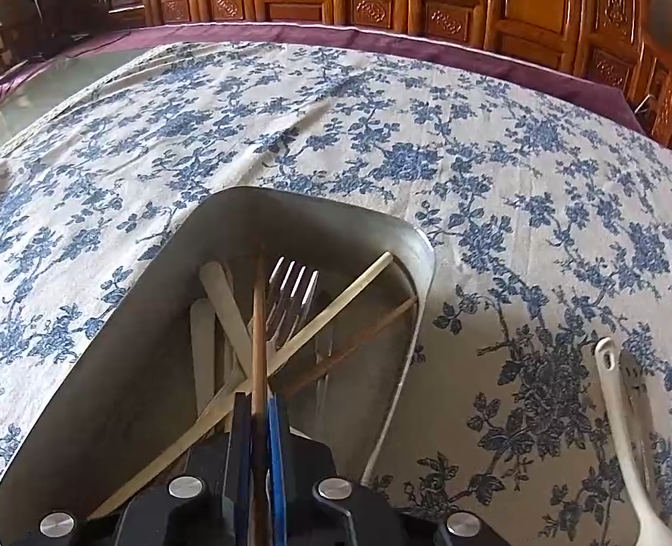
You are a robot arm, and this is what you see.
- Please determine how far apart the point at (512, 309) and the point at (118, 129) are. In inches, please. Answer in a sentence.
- The Euclidean distance from the point at (512, 309) to the point at (118, 129) measures 16.3 inches.
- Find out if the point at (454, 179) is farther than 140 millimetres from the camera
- Yes
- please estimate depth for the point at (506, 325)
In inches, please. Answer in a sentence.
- In camera coordinates, the point at (506, 325) has a depth of 9.0 inches.
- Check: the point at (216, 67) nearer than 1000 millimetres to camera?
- Yes
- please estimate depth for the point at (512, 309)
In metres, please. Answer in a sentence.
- The camera sees the point at (512, 309) at a depth of 0.236 metres.
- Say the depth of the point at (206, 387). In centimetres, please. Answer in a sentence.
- The camera is separated from the point at (206, 387) by 18.6 centimetres.
